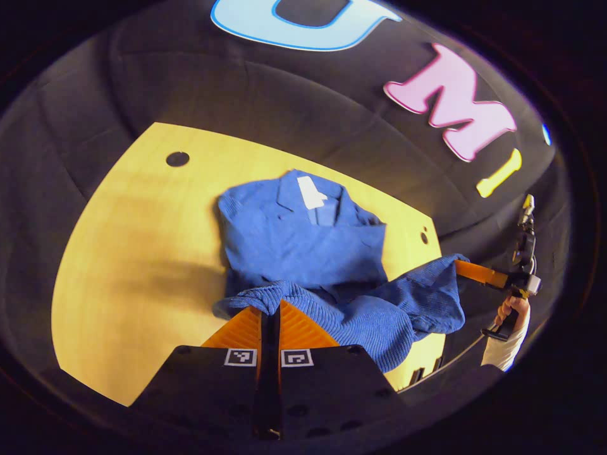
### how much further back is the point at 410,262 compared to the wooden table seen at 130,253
34.7 centimetres

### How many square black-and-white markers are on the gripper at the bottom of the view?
There are two square markers on it.

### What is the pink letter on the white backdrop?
The pink letter is an M, but the backdrop behind it is black, not white.

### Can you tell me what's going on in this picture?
A fisheye view shows a blue garment lying on a light wooden table, with an orange-fingered gripper at the front and another gripper held by a hand at the right, in front of a dark backdrop with colourful letters.

